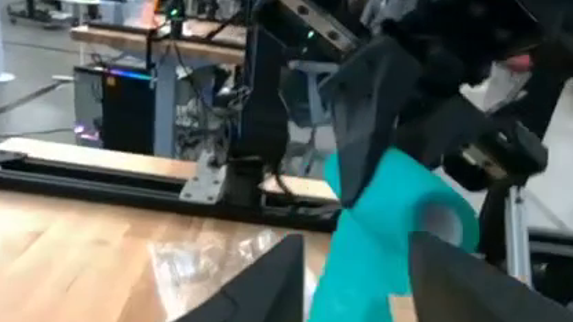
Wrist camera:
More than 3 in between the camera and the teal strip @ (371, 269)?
yes

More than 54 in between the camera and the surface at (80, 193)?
no

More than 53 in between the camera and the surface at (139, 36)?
yes

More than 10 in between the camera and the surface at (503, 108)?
yes

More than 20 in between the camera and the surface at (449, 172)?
no

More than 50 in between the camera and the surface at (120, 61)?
yes

